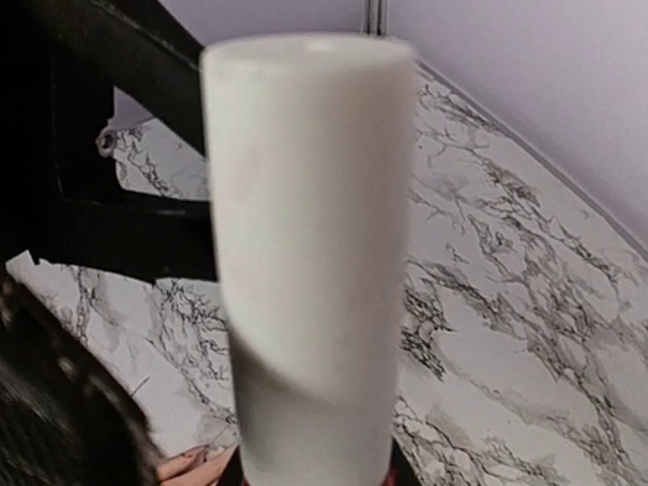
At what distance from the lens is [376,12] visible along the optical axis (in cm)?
88.6

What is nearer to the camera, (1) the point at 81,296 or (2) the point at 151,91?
(2) the point at 151,91

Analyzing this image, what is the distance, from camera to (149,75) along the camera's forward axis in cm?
6.6

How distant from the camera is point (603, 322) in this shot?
1.642 ft

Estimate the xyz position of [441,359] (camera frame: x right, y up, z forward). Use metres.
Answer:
(0.115, -0.115, 0.483)

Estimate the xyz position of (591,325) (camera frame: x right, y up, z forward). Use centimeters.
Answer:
(29.3, -9.5, 49.9)

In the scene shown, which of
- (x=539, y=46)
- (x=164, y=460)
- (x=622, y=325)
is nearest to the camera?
(x=164, y=460)

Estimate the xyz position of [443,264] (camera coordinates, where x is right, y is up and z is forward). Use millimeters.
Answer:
(134, -25, 558)

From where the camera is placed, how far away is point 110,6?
0.211 ft

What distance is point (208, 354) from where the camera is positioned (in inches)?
19.18

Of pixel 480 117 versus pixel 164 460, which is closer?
pixel 164 460

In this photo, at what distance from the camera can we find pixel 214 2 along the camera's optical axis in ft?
2.365

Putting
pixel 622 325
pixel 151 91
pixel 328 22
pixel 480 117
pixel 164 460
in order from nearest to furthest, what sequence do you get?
pixel 151 91 < pixel 164 460 < pixel 622 325 < pixel 480 117 < pixel 328 22

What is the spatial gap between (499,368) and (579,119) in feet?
1.195

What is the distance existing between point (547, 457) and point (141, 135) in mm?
674

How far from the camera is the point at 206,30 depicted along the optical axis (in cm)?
74.8

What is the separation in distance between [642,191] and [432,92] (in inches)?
14.24

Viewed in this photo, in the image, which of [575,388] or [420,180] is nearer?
[575,388]

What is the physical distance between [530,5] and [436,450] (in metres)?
0.567

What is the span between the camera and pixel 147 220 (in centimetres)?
8.3

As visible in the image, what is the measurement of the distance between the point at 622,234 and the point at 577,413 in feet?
0.892

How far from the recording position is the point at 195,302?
1.726 ft

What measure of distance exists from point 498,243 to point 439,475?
28.1cm
